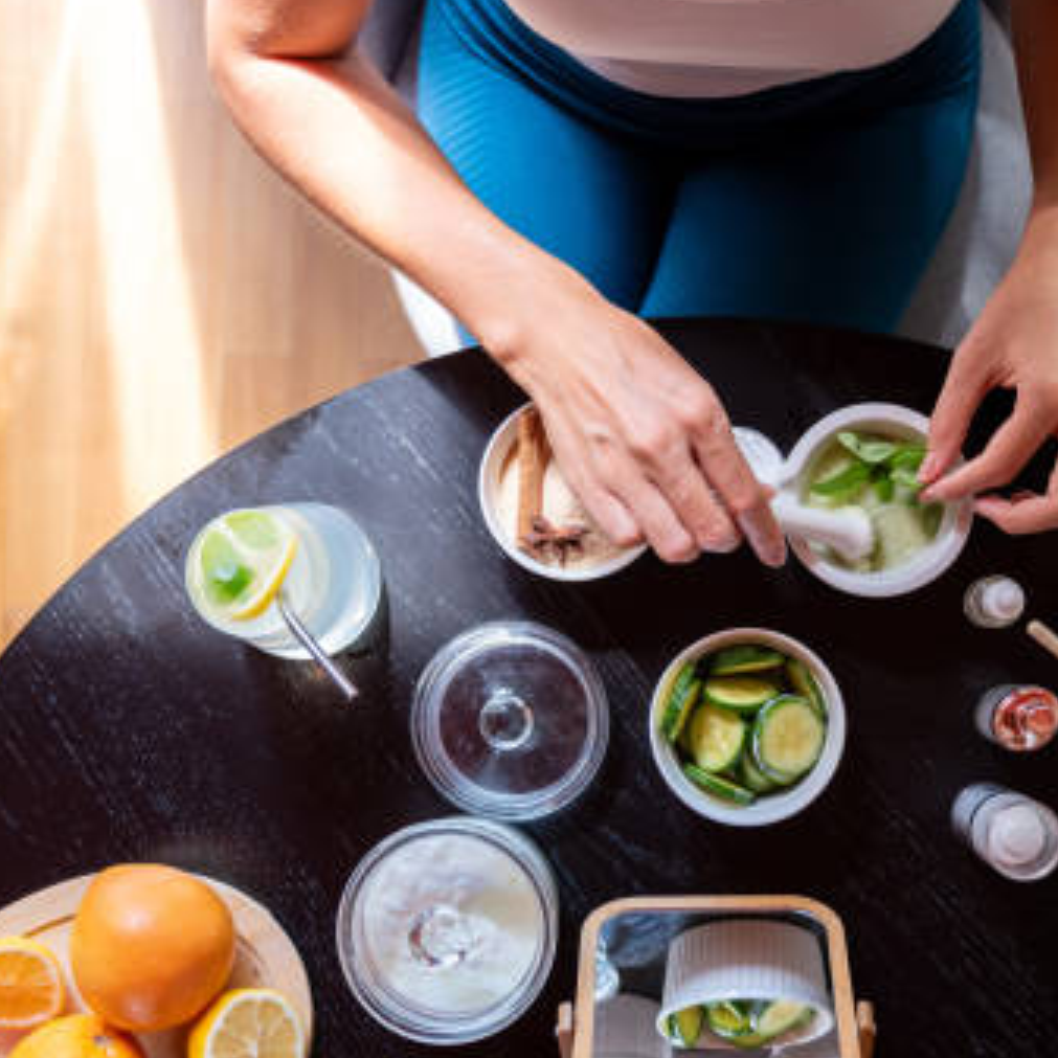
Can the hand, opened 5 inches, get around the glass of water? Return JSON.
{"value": true}

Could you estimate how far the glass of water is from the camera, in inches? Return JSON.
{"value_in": 31.7}

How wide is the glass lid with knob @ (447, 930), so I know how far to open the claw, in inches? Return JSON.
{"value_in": 4.0}

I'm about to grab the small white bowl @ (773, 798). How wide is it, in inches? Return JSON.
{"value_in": 3.6}

